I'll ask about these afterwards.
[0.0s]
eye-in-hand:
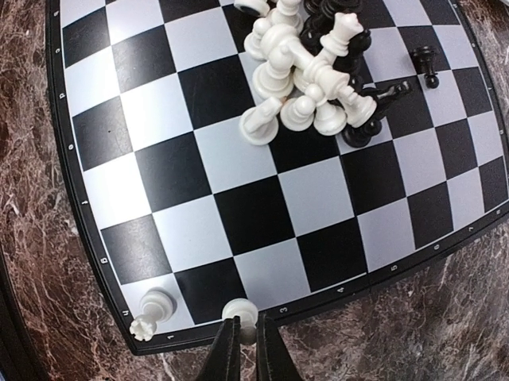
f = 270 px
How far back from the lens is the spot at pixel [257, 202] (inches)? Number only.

5.0

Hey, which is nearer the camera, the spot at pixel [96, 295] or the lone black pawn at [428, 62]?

lone black pawn at [428, 62]

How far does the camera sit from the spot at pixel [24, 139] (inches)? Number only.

5.5

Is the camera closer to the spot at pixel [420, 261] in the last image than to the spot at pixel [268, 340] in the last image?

No.

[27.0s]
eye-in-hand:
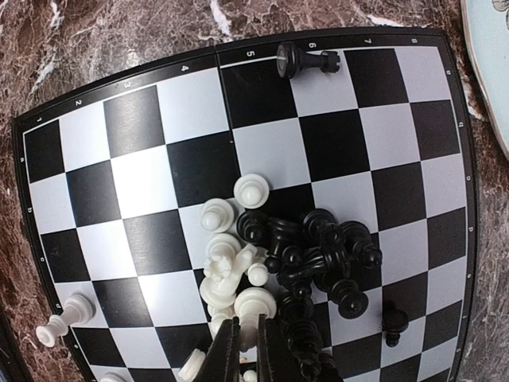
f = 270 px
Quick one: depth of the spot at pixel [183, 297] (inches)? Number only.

5.2

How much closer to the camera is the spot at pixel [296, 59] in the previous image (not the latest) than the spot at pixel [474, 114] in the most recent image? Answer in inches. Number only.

1.4

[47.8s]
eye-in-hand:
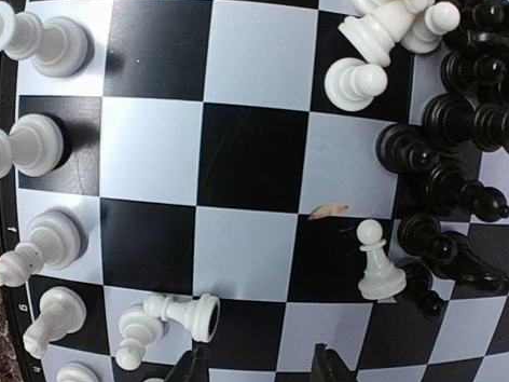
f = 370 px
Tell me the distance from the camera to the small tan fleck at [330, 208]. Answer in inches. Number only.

4.5

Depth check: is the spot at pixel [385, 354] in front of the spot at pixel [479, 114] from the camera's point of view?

No.

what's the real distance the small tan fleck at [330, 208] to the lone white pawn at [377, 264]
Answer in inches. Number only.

0.9

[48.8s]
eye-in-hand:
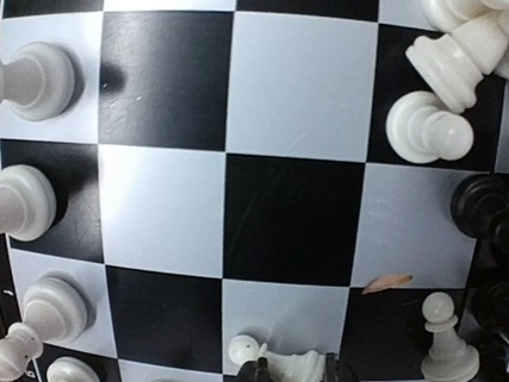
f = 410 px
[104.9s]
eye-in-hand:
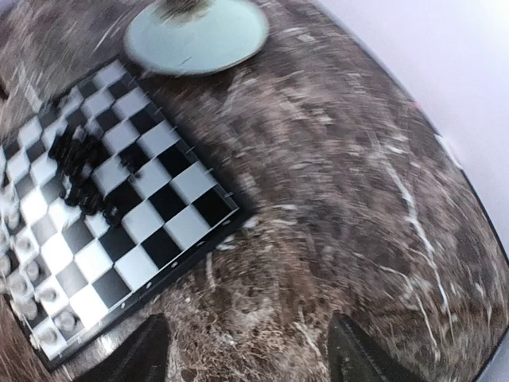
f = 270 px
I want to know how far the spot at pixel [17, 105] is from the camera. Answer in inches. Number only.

11.4

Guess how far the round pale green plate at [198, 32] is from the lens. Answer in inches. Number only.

13.6

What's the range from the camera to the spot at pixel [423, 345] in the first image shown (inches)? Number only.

6.0

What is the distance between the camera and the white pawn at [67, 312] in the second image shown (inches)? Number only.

4.7

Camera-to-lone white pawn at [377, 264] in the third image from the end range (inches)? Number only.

4.3

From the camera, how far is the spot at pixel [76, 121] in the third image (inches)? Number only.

4.1

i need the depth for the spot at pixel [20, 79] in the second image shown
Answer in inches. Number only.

5.5

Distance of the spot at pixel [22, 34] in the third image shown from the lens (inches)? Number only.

2.8

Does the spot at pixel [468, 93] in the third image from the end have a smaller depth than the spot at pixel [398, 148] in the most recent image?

Yes.

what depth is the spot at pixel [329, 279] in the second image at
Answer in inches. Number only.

4.5

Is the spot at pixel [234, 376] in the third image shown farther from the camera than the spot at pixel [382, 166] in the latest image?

No.

